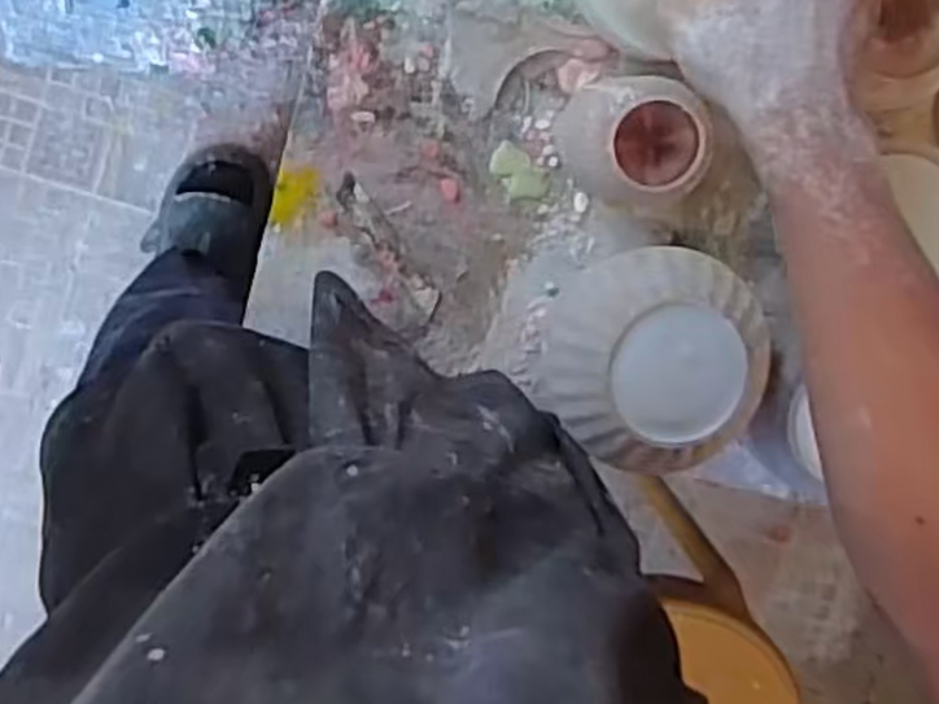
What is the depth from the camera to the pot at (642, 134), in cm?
61.6
